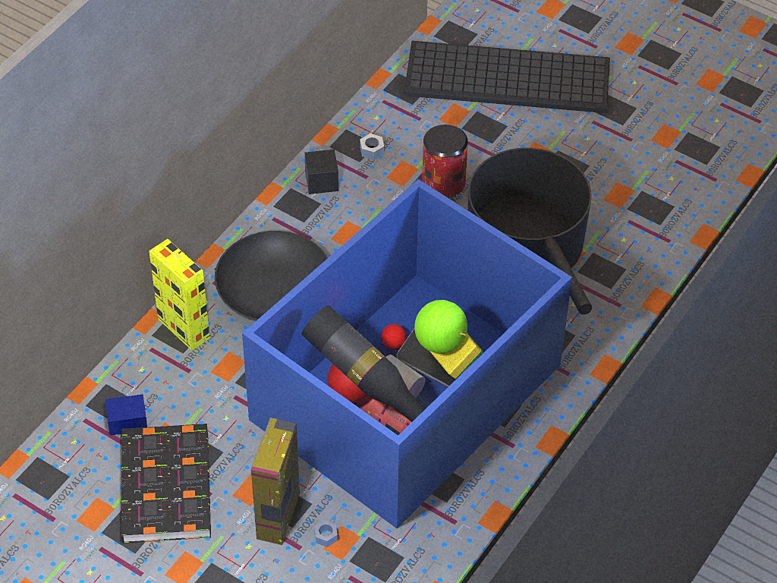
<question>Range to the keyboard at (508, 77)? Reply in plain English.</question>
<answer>I'd say 3.48 m.</answer>
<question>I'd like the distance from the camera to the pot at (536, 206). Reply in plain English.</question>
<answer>That's 3.31 m.</answer>
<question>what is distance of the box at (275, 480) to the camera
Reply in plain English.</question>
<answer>About 2.76 m from the camera.</answer>
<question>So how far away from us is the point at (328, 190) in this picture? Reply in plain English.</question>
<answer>It's 3.32 m away.</answer>
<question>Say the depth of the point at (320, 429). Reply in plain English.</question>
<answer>That's 2.88 m.</answer>
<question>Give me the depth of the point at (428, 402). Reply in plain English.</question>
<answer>Depth: 3.05 m.</answer>
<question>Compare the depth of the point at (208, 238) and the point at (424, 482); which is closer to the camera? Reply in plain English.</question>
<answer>The point at (424, 482) is closer to the camera.</answer>
